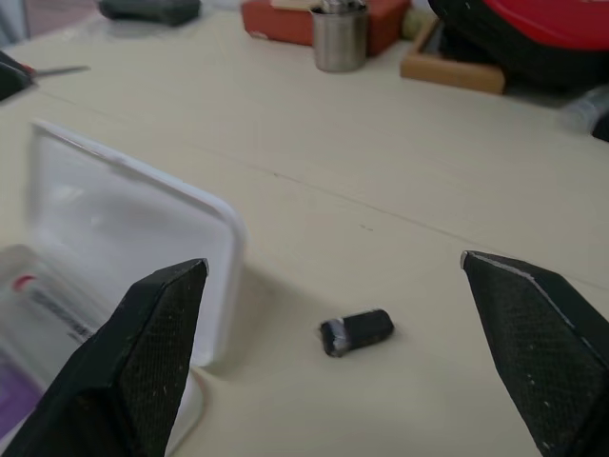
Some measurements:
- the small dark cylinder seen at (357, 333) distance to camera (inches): 8
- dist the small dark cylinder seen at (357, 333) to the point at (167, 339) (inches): 6
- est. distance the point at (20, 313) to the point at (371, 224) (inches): 10
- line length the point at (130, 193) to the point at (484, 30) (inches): 15
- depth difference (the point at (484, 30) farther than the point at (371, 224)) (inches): 4
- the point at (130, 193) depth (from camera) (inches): 8
